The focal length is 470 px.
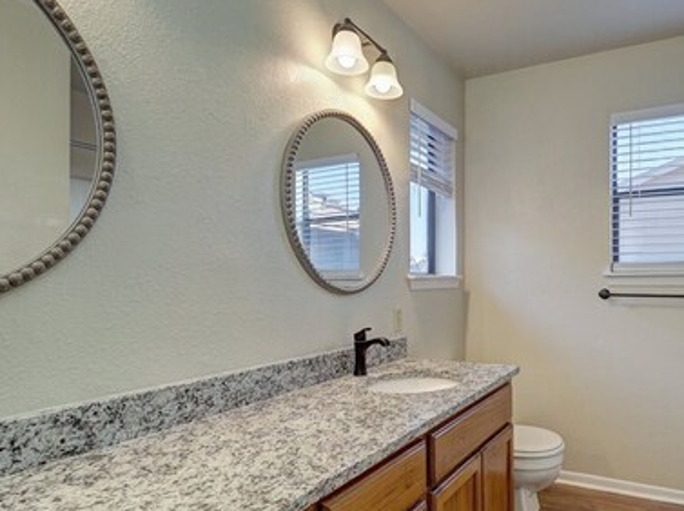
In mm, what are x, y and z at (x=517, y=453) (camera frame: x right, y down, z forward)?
(786, 884, 1930)

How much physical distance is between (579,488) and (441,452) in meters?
1.68

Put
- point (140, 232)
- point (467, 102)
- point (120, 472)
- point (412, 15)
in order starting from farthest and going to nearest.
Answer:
point (467, 102)
point (412, 15)
point (140, 232)
point (120, 472)

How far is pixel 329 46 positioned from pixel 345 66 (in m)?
0.16

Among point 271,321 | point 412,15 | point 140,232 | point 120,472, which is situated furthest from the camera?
point 412,15

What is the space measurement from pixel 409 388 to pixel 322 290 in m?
0.48

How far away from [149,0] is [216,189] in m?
0.47

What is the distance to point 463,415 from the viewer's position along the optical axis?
1377 millimetres

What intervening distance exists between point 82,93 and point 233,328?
673mm

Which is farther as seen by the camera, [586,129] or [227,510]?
[586,129]

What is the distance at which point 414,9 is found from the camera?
2220 millimetres

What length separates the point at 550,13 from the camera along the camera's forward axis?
84.5 inches

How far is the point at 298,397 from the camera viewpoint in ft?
4.79

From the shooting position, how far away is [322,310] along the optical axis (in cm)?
173

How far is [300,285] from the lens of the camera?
65.1 inches

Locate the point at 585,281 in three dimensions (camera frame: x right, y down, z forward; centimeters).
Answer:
(136, 15, 241)

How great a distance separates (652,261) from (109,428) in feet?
8.01

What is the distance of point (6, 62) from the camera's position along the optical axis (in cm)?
106

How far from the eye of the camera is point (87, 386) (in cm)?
112

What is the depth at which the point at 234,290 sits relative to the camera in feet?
4.73

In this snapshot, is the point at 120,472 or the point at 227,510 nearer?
the point at 227,510

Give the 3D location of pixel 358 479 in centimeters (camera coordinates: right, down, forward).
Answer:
(4, 47, 95)
